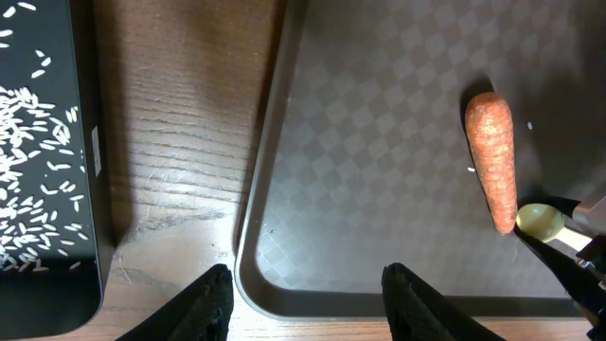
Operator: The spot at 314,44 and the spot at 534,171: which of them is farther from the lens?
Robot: The spot at 534,171
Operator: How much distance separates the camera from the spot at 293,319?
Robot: Roughly 8.7 inches
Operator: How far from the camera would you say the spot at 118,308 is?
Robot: Roughly 8.0 inches
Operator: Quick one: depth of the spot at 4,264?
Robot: Roughly 6.8 inches
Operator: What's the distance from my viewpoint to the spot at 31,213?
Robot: Roughly 6.6 inches
